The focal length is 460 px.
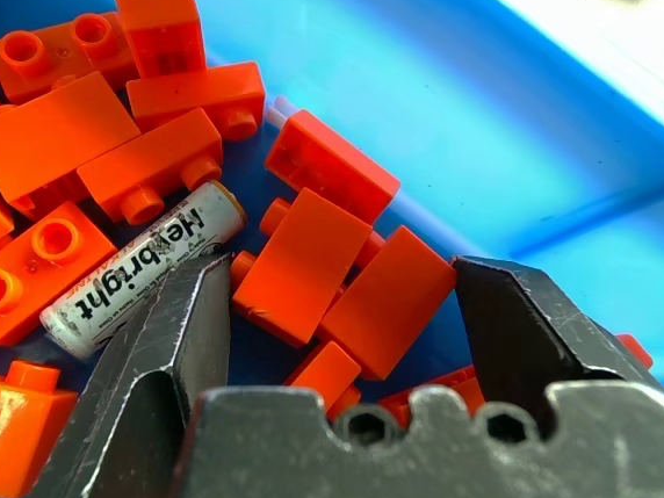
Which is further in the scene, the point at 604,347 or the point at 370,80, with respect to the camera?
the point at 370,80

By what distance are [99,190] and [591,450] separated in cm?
10.0

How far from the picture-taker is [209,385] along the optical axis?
82 millimetres

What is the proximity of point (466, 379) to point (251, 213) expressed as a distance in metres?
0.067

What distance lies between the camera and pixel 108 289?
96mm

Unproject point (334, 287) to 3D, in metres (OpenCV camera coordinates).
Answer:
(0.001, 0.009, 0.102)

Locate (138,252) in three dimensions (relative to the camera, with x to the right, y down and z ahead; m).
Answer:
(-0.043, 0.001, 0.100)

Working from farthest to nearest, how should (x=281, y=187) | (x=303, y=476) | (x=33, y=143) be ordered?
1. (x=281, y=187)
2. (x=33, y=143)
3. (x=303, y=476)

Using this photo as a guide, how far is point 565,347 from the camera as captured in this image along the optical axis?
65mm

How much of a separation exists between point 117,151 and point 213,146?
21 mm

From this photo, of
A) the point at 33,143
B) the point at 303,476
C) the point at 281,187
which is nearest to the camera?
the point at 303,476

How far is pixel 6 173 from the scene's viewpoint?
9.4 centimetres

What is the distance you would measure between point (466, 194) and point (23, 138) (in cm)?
10.8

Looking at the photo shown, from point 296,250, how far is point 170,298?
3.1 cm

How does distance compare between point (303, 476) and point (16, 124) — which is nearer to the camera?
point (303, 476)

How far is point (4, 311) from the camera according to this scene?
9.1cm

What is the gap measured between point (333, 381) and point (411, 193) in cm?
5.5

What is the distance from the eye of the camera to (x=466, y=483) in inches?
1.94

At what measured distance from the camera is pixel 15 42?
10.6cm

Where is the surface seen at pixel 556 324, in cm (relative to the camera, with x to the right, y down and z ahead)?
(3.3, 1.1, 6.8)

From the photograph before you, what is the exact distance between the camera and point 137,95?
106 mm

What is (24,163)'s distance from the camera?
9.6 centimetres

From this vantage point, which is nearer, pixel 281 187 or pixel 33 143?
pixel 33 143
